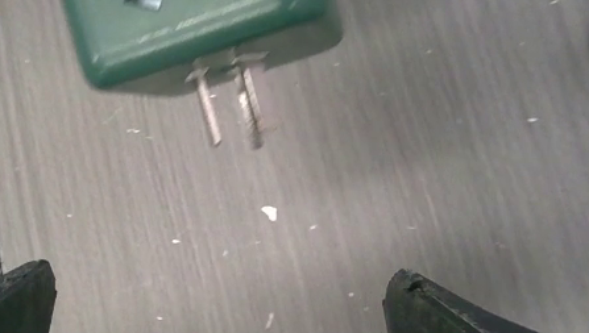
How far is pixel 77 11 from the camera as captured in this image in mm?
120

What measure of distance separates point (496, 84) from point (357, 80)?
0.251 ft

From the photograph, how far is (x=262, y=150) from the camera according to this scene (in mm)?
354

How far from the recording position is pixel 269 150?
354 millimetres

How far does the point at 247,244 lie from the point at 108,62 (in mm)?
239

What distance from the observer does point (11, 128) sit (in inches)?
15.11

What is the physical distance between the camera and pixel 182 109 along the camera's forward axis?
14.44 inches

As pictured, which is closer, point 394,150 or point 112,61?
point 112,61

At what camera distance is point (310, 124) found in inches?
13.87

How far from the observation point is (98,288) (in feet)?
1.171

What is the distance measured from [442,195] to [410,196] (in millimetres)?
17

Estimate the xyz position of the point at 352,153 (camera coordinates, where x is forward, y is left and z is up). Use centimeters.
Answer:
(34.6, -3.3, 0.7)

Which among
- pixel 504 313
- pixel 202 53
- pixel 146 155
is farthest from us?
pixel 146 155

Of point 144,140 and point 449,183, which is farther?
point 144,140

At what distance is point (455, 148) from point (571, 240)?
0.256 ft

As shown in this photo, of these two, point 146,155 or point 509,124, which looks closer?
point 509,124

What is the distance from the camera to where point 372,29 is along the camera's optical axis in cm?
35.5

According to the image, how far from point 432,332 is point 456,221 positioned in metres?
0.222

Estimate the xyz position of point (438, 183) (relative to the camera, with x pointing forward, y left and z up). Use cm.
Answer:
(33.6, -8.1, -1.0)

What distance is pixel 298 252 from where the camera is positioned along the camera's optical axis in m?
0.342

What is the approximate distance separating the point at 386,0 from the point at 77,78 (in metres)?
0.207

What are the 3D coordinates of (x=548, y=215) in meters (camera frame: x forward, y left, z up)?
(0.325, -0.137, -0.027)

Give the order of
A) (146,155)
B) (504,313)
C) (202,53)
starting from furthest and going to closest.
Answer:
(146,155), (504,313), (202,53)
